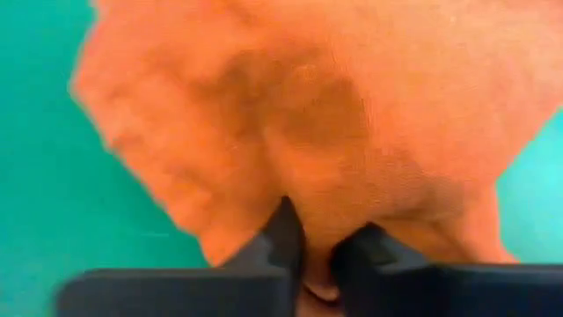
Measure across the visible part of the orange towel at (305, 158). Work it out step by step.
True span ≈ 15.3 cm
Endpoints: (121, 158), (512, 158)
Apparent span = 512 − 121 = 391 px
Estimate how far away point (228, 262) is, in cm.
6.1
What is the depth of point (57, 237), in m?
0.140
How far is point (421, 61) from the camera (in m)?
0.093
